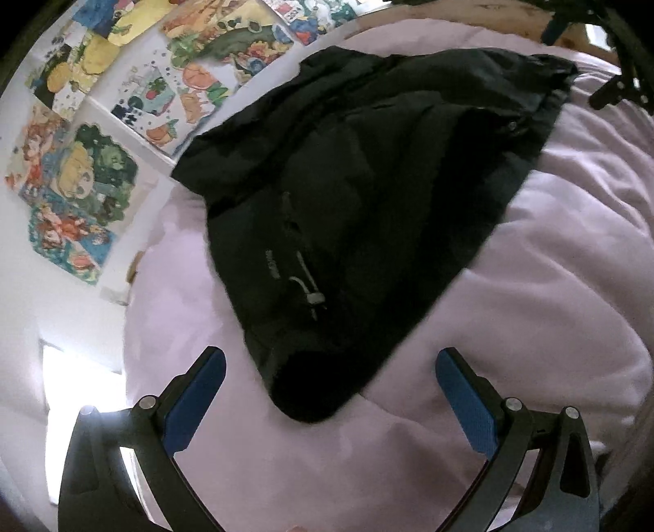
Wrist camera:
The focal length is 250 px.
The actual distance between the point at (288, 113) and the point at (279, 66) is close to 44.0 centimetres.
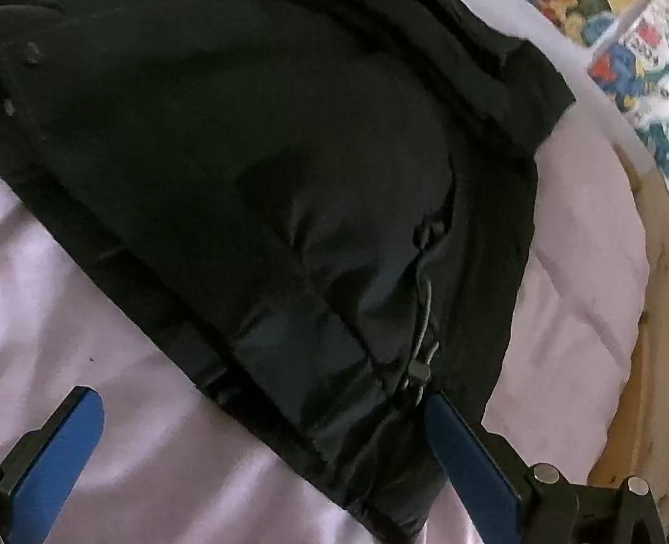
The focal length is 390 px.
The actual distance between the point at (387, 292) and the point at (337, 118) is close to 8.1 centimetres.
